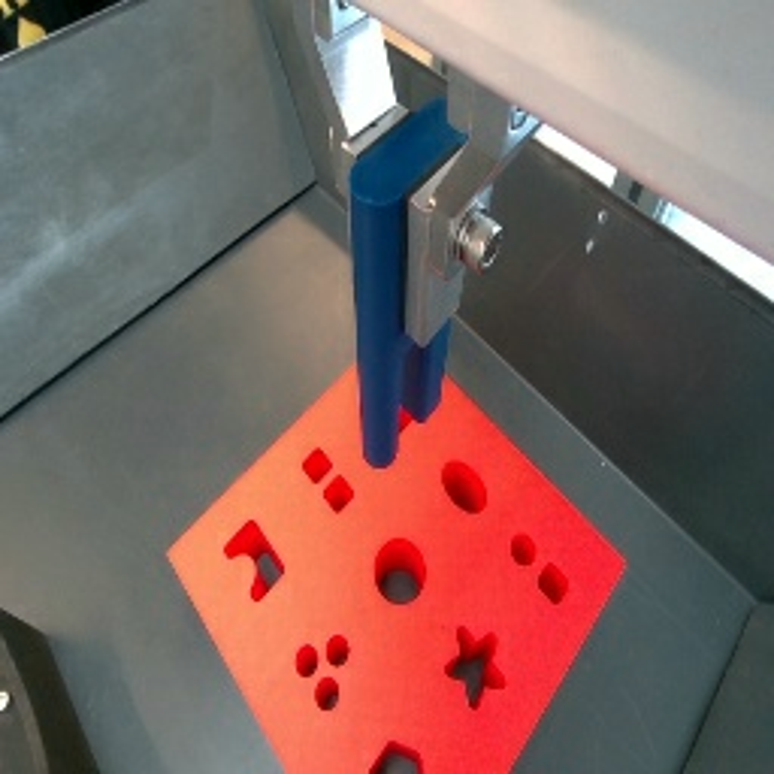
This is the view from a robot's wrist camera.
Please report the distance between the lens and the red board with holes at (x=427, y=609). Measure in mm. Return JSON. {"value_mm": 314}
